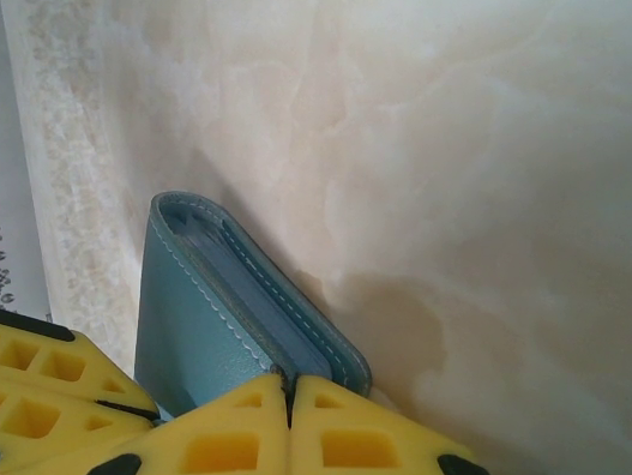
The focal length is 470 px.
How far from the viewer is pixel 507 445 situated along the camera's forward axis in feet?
0.23

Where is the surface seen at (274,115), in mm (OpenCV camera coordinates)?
(-9, -26, 101)

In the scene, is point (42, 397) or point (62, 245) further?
point (62, 245)

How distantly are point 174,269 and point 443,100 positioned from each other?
74mm

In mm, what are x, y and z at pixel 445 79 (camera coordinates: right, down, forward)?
(18, -22, 66)

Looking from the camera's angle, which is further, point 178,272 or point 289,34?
point 178,272

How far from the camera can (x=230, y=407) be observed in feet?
0.25

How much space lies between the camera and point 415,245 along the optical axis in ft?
0.25

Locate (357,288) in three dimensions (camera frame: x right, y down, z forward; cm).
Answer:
(0.8, 1.0, 9.0)

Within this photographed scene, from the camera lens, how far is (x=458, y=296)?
72 mm

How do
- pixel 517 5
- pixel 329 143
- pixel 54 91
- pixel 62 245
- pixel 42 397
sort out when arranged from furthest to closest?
1. pixel 62 245
2. pixel 54 91
3. pixel 42 397
4. pixel 329 143
5. pixel 517 5

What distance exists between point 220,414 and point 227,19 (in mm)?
87

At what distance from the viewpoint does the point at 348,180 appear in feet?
0.28

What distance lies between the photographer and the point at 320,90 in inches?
3.46

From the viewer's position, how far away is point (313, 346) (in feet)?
0.32

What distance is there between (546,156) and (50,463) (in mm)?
111

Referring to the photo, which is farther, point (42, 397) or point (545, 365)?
point (42, 397)

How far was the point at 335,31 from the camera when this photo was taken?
0.267 feet

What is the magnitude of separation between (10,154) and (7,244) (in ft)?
0.37

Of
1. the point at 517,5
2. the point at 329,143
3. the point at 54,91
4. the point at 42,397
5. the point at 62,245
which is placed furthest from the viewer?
the point at 62,245

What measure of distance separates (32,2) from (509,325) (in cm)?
36.1

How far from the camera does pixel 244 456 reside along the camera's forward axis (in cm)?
7.2
